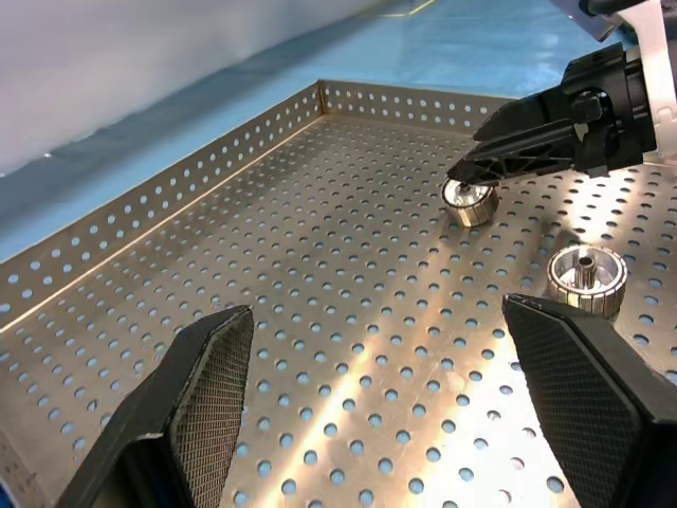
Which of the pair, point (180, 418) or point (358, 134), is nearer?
point (180, 418)

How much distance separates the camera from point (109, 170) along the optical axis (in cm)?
43.9

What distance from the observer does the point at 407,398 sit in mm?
201

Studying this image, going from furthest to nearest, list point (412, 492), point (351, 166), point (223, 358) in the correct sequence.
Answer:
point (351, 166) → point (412, 492) → point (223, 358)

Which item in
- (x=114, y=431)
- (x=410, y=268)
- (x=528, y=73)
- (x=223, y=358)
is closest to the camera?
(x=114, y=431)

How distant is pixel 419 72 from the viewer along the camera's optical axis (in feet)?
1.730

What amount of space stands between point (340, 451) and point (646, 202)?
26.2 cm

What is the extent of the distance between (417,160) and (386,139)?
57mm

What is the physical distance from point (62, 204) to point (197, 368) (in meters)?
0.416

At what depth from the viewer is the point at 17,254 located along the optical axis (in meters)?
0.278

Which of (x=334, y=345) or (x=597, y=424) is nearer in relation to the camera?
(x=597, y=424)

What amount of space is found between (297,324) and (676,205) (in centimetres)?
26.1

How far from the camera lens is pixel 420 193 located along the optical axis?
32.6 centimetres

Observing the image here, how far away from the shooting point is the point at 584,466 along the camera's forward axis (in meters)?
0.073

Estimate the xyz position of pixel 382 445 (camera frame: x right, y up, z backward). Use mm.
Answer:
(20, -83, -186)

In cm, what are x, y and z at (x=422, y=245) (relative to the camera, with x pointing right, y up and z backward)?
(5.6, 0.9, -28.1)

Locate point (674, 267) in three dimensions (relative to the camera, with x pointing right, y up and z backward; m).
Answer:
(0.193, -0.005, -0.236)

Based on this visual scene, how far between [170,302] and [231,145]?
17.2 centimetres

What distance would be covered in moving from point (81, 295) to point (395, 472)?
245 mm

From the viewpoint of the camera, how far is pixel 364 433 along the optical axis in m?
0.191

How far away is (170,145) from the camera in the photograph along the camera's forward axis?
46.3cm

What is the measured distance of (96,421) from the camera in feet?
0.702

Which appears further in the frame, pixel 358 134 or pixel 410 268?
pixel 358 134
